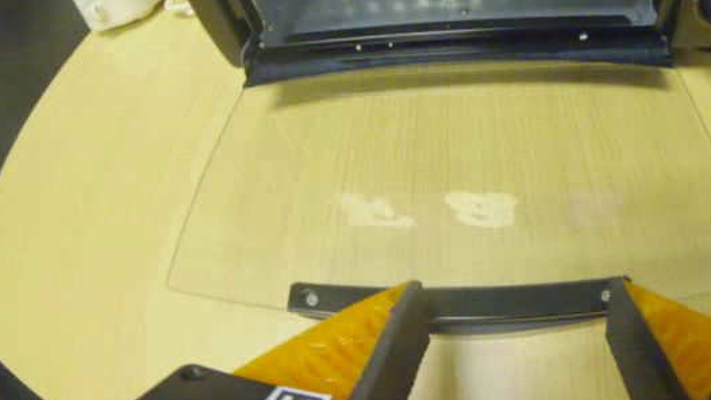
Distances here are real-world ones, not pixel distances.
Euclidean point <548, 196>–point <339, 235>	10.4cm
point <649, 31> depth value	18.8cm
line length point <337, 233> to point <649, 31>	21.3cm
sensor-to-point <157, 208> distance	27.4cm
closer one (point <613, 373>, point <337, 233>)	Point <613, 373>
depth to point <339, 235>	22.1cm
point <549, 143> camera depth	20.9cm
